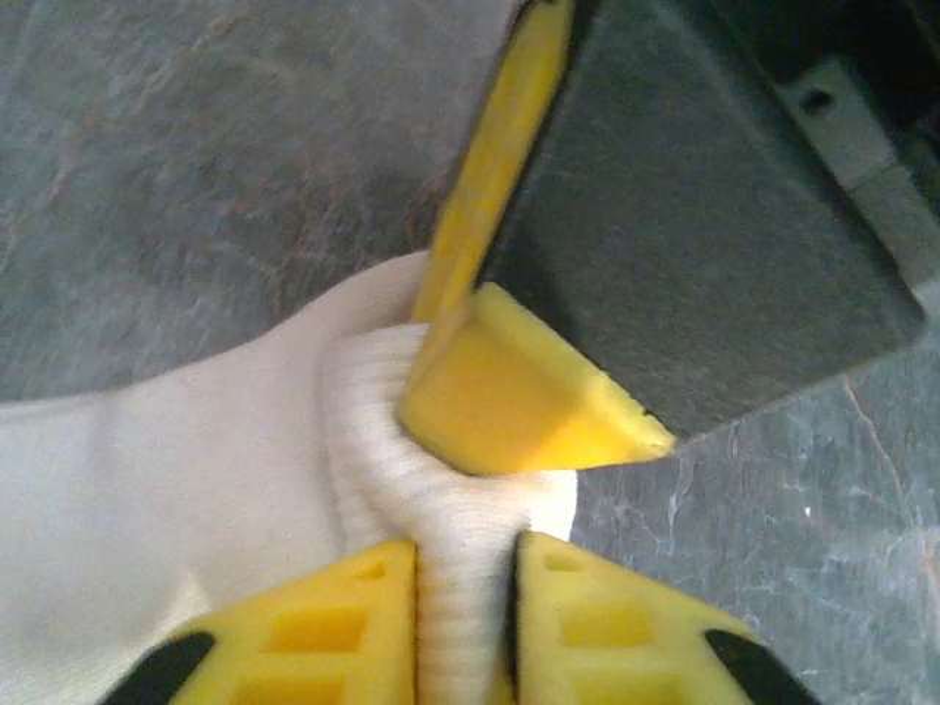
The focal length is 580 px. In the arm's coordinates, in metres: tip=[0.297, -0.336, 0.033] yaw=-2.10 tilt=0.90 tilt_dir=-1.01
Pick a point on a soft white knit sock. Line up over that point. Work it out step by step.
Soft white knit sock: pixel (397, 491)
Going straight down, the gripper lands at: (470, 567)
Error right in the picture ≈ -0.014 m
Error up in the picture ≈ 0.012 m
Picture right, in the arm's axes = (cos(yaw), sin(yaw)) = (cos(-2.10), sin(-2.10)) = (-0.505, -0.863)
Picture up, in the arm's axes = (-sin(yaw), cos(yaw)) = (0.863, -0.505)
Move = error right · picture right + error up · picture up = -0.014 · (-0.505, -0.863) + 0.012 · (0.863, -0.505) = (0.017, 0.006) m
Goal = tip + move = (0.297, -0.336) + (0.017, 0.006) = (0.314, -0.330) m
Distance to move = √(0.017² + 0.006²) = 0.018 m
Already lined up (within 0.02 m)? 0.018 < 0.02, so yes
